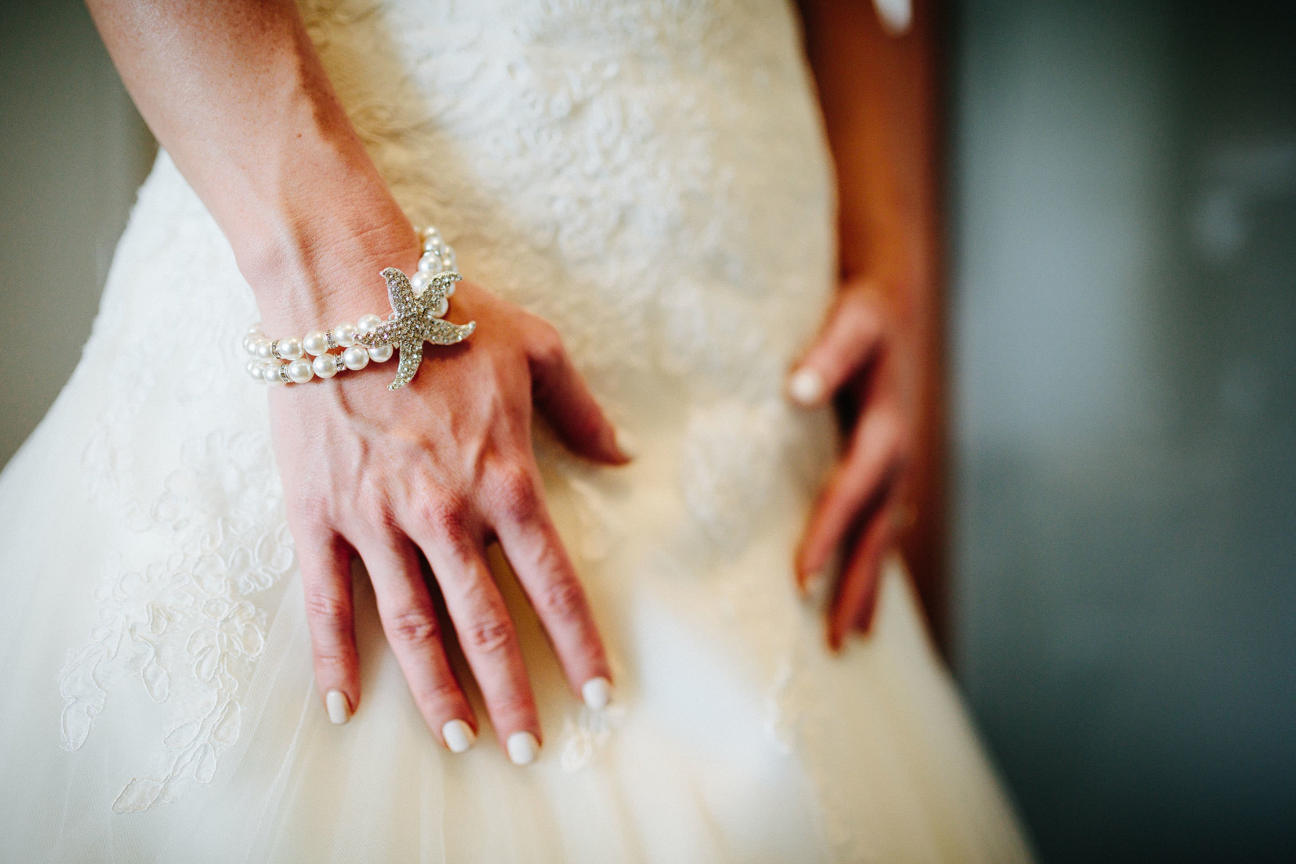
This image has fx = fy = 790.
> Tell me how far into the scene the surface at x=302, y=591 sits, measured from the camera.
approximately 22.9cm
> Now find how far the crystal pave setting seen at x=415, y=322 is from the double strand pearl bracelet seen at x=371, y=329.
approximately 1.2cm
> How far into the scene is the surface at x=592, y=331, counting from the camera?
approximately 28.2cm
